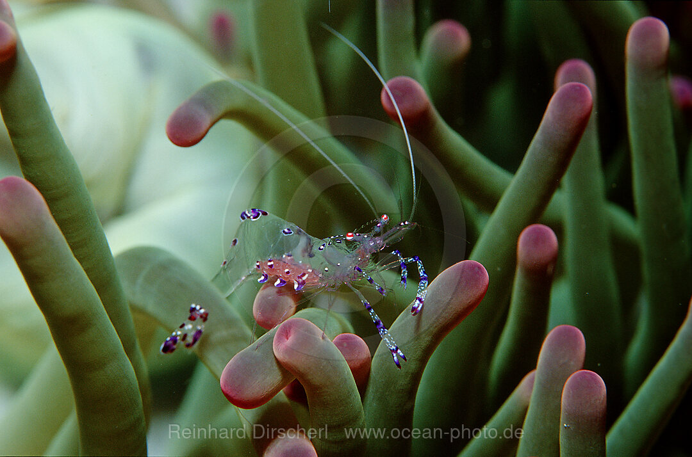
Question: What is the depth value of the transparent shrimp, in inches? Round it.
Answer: Around 2 inches.

